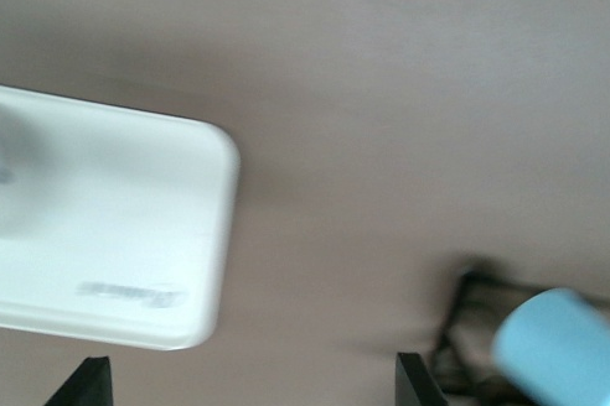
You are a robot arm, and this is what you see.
Input: The light blue cup at pixel (557, 349) — how far ahead of the fingertips along the approach axis?
Output: It's 160 millimeters.
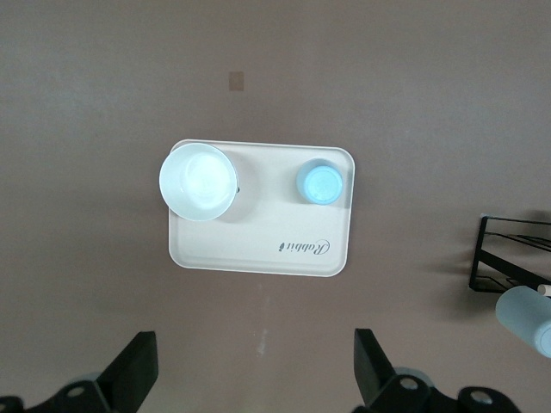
Input: The tray at pixel (270, 232) — how far ahead of the fingertips along the approach axis?
Output: It's 414 millimeters.
